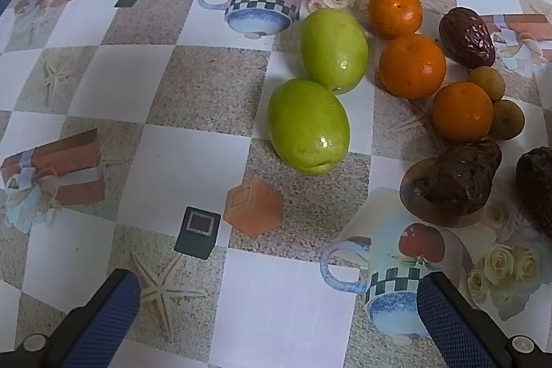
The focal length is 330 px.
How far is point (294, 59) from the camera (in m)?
0.20
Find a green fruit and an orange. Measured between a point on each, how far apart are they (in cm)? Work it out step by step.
Green fruit: at (307, 121), depth ≈ 14.8 cm
Orange: at (413, 62), depth ≈ 16.2 cm
Difference in the image plane ≈ 7.0 cm
Depth difference = 16.2 - 14.8 = 1.4 cm
Straight-line distance = √(difference in the image plane² + depth difference²) = √(7.0² + 1.4²) = 7.1 cm
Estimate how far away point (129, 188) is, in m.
0.18
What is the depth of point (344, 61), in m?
0.16
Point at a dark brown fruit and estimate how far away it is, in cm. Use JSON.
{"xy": [540, 175], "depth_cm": 14.2}
